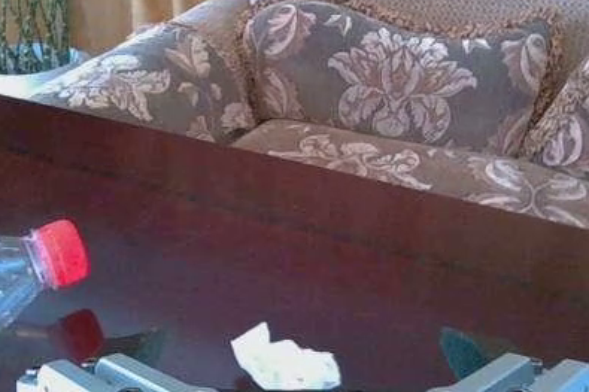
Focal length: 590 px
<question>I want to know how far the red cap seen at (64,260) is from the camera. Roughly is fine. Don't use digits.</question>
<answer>Eleven inches.</answer>
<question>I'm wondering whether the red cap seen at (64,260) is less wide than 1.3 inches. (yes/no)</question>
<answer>Yes.</answer>
